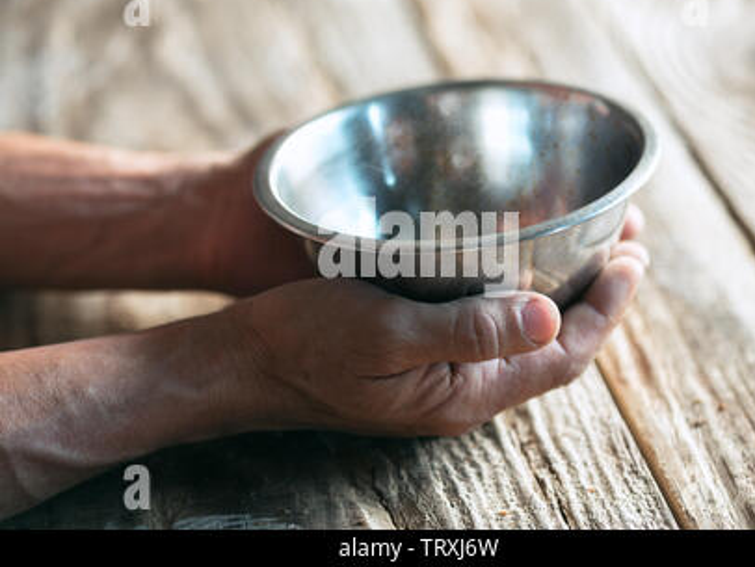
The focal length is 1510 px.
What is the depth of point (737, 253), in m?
0.630
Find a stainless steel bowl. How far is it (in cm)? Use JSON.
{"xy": [463, 173], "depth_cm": 62.0}
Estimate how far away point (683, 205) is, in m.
0.671
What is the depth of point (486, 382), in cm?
52.1
